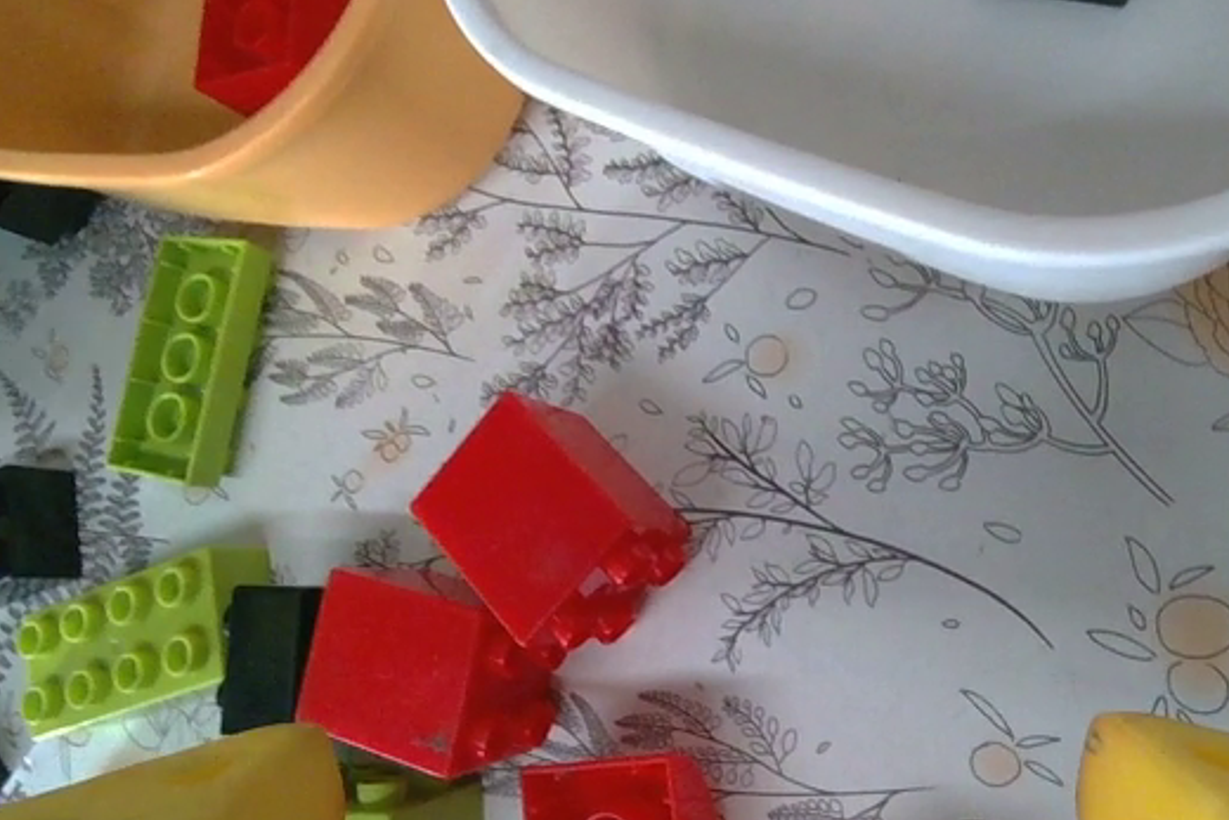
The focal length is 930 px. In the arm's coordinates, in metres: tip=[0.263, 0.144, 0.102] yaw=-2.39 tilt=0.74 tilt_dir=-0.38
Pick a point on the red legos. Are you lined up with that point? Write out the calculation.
Red legos: at (549, 516)
Going straight down, the gripper lands at: (880, 695)
Error right in the picture ≈ -0.053 m
Error up in the picture ≈ 0.034 m
Picture right, in the arm's axes = (cos(yaw), sin(yaw)) = (cos(-2.39), sin(-2.39)) = (-0.731, -0.683)
Picture up, in the arm's axes = (-sin(yaw), cos(yaw)) = (0.683, -0.731)
Move = error right * picture right + error up * picture up = -0.053 * (-0.731, -0.683) + 0.034 * (0.683, -0.731) = (0.062, 0.011) m
Goal = tip + move = (0.263, 0.144) + (0.062, 0.011) = (0.325, 0.155) m
Length of the move = sqrt(0.062^2 + 0.011^2) = 0.063 m
Lined up (within 0.02 m)? 0.063 >= 0.02, so no
